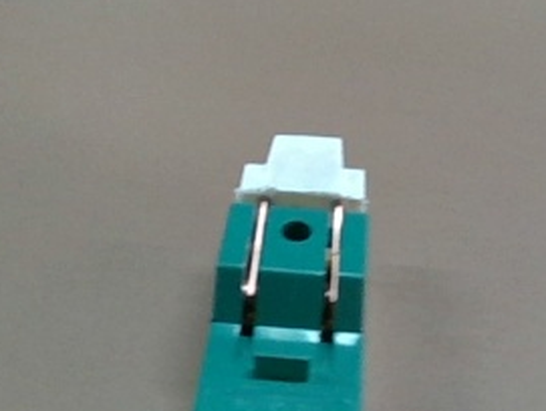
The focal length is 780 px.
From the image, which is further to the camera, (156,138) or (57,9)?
(57,9)

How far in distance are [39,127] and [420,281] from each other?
0.566 ft

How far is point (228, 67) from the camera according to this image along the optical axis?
1.231ft

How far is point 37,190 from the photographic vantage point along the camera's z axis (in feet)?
1.00

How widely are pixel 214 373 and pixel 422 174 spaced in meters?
0.15

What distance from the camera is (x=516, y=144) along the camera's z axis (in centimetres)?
33.3

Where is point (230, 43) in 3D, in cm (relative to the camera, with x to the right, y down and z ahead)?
(-2.0, -7.9, 39.3)

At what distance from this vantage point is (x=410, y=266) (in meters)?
0.28

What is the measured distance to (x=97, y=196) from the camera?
30.4 centimetres

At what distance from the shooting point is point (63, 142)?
1.079 ft

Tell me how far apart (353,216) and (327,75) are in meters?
0.16

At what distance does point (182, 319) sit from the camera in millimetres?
258

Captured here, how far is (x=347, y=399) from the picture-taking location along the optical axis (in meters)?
0.20

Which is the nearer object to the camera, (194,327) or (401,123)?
(194,327)

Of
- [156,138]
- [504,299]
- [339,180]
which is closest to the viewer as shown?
[339,180]

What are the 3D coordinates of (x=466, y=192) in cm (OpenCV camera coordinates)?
(7.8, -0.5, 30.9)

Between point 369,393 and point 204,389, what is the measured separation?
5.9 cm

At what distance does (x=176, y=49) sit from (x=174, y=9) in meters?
0.04

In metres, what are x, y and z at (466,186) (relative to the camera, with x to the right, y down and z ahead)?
(0.078, -0.008, 0.311)

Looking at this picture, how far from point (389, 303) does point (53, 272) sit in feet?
0.38

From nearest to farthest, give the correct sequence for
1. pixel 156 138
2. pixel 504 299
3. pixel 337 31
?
pixel 504 299
pixel 156 138
pixel 337 31

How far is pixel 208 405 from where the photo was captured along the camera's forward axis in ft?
0.65
